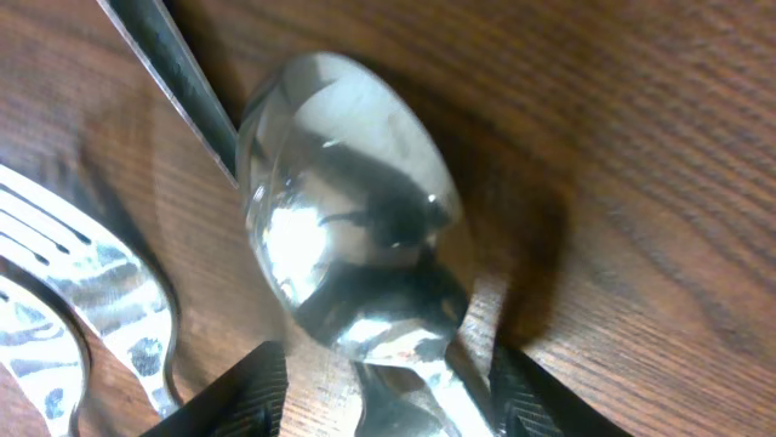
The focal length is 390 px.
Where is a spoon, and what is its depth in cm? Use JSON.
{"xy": [357, 225], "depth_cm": 7.2}
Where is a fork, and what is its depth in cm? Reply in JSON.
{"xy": [57, 243], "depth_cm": 9.4}
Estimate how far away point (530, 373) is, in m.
0.07
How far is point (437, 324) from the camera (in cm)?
7.8
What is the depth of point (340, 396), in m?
0.11
